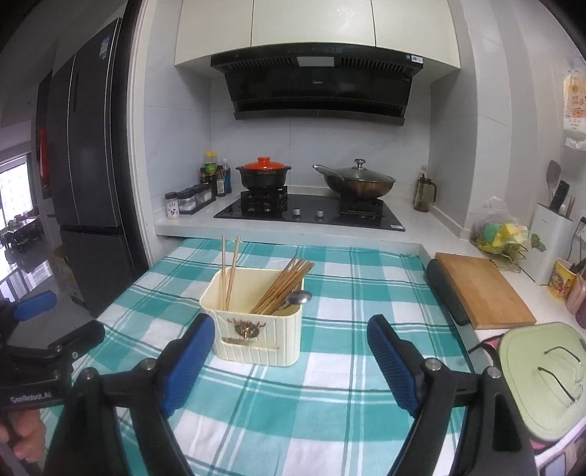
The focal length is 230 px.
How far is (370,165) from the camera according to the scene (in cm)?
118.3

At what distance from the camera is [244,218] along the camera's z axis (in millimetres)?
894

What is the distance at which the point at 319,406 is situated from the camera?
288 millimetres

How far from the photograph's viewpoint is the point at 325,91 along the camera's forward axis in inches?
36.75

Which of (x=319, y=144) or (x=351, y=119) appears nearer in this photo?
(x=351, y=119)

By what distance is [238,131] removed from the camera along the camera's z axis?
1.219m

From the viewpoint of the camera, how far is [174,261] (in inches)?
27.09

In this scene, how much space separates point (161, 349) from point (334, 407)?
0.337m

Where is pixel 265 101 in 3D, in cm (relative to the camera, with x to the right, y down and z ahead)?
(-13.6, -68.9, 102.3)

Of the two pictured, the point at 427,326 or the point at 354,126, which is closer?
the point at 427,326

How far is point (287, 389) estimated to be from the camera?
31.9 cm

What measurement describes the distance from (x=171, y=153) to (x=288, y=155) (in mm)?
620

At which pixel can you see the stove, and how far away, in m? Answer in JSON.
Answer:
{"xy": [309, 213], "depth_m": 0.951}

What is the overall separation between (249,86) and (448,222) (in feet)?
3.641

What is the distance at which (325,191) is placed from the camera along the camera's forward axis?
1.263 metres

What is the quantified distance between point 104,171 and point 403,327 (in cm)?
120.2

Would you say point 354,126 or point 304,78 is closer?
point 304,78

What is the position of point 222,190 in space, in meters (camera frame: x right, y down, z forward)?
(-0.389, -0.264, 1.239)
